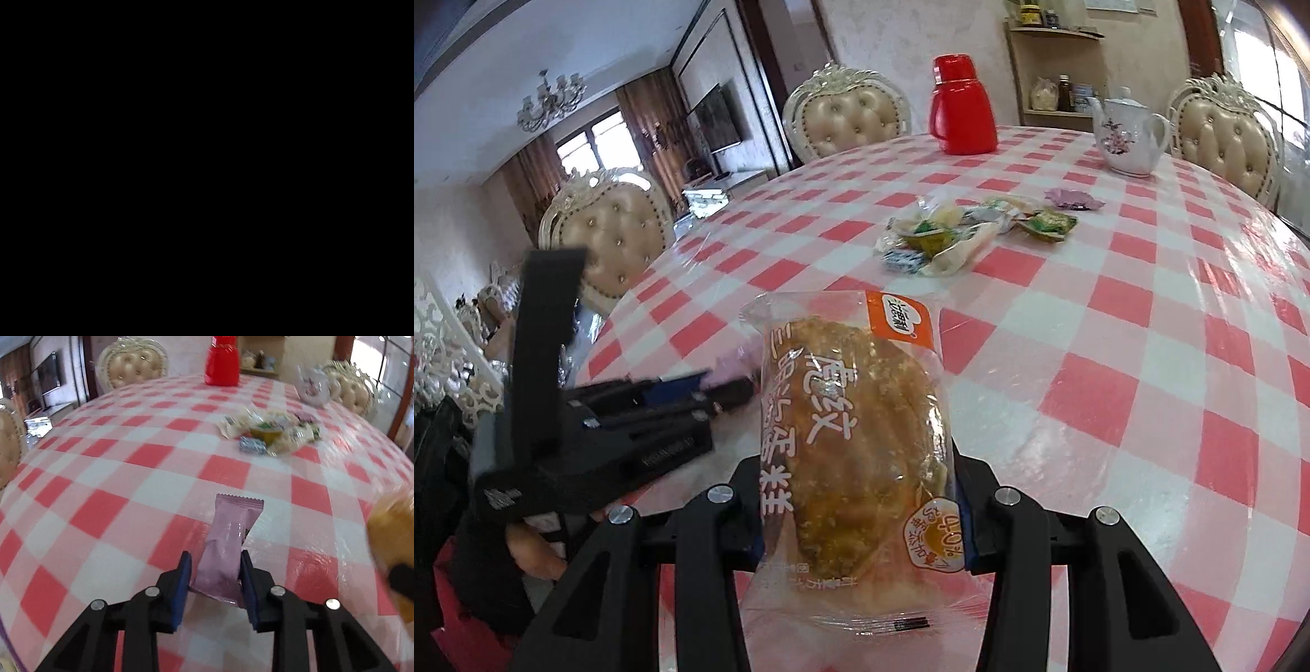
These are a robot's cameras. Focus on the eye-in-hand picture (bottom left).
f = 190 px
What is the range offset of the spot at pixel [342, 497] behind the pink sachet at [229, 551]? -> 95 mm
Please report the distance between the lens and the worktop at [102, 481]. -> 213 mm
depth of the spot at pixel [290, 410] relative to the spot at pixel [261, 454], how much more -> 195 mm
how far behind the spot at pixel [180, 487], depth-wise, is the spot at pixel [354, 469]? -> 54 mm
